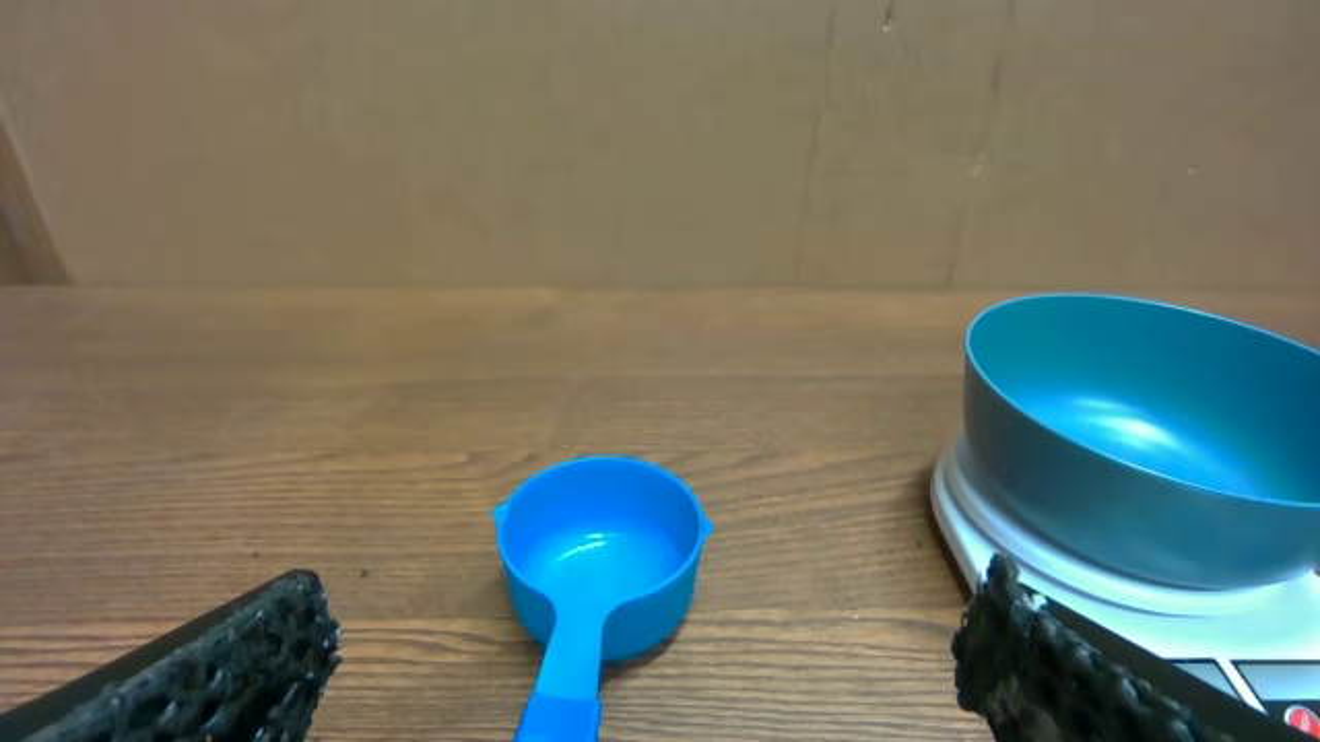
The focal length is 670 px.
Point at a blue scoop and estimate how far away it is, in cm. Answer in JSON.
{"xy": [603, 522], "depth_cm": 32.7}
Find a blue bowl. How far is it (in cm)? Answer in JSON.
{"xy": [1143, 402], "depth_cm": 35.7}
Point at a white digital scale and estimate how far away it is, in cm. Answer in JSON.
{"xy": [1234, 635], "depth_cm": 26.9}
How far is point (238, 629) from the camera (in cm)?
7.6
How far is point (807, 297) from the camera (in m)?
0.608
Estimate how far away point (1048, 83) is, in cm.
55.1
